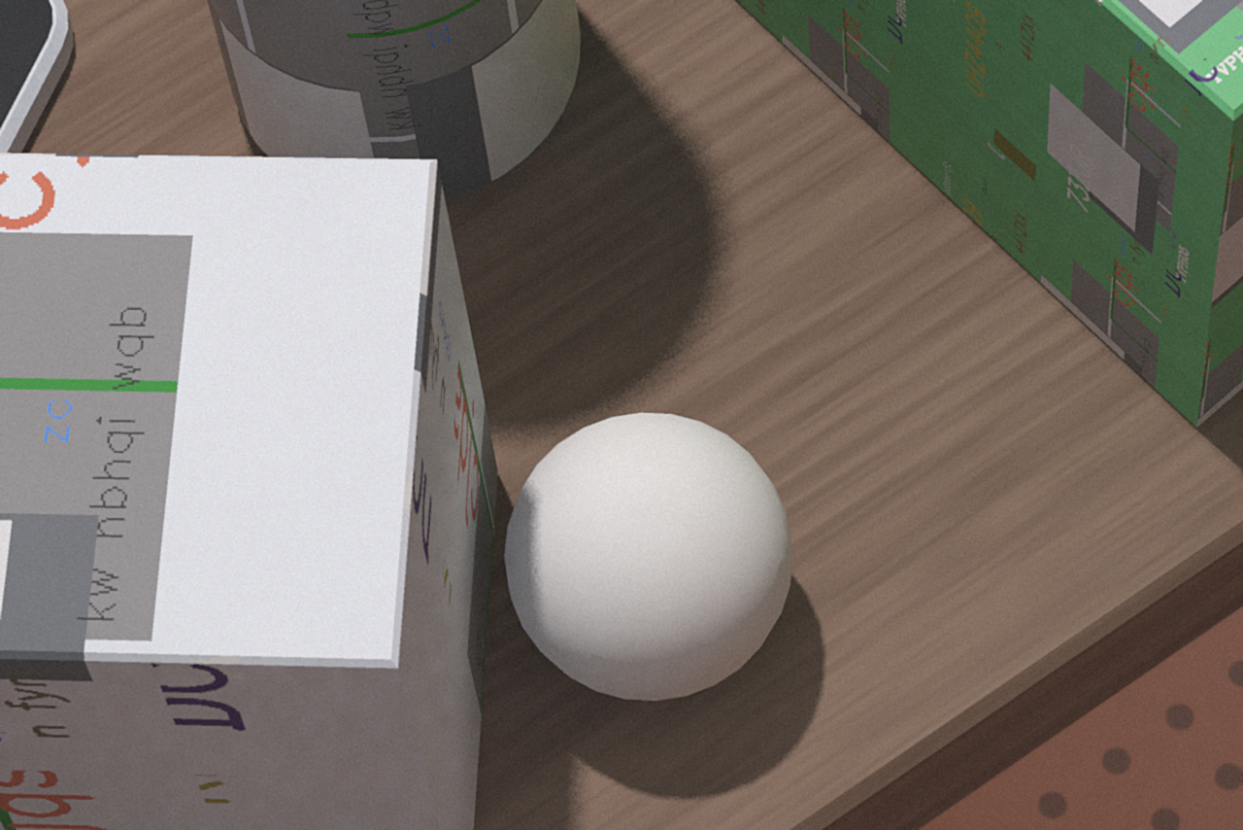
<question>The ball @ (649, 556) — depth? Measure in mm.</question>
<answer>624 mm</answer>
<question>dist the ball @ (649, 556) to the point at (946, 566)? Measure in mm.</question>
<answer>57 mm</answer>
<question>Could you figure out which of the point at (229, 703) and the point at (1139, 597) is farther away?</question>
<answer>the point at (1139, 597)</answer>
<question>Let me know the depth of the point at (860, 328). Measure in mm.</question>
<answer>680 mm</answer>
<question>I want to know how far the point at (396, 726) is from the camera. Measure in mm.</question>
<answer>576 mm</answer>
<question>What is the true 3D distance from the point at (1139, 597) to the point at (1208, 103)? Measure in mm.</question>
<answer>95 mm</answer>
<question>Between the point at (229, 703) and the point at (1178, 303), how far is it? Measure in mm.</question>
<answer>153 mm</answer>
